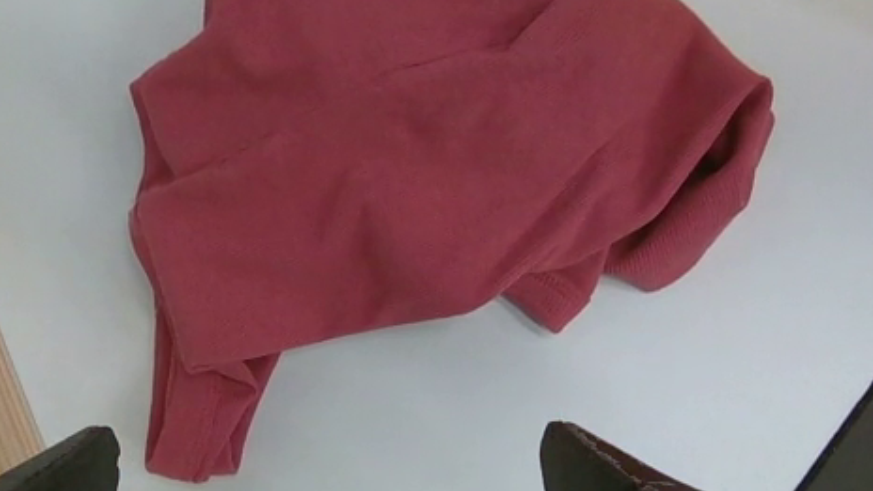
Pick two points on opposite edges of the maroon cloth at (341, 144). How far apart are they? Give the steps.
Physical size: about 22.9 cm
Edges: (132, 235), (676, 0)
Size in pixels = sqrt((676 - 132)^2 + (235 - 0)^2) = 593 px
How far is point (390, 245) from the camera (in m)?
0.276
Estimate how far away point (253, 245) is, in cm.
28.2
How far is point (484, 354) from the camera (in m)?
0.311
